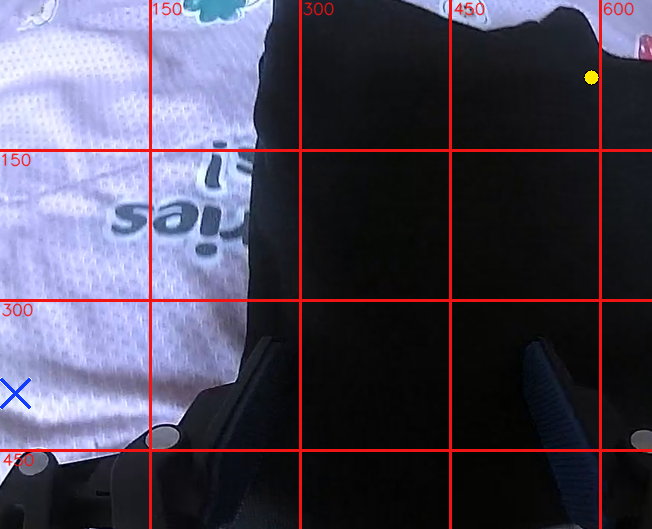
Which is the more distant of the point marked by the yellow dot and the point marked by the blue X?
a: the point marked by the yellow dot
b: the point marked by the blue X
a
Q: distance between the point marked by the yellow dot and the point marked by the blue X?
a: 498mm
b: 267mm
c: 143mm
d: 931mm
b
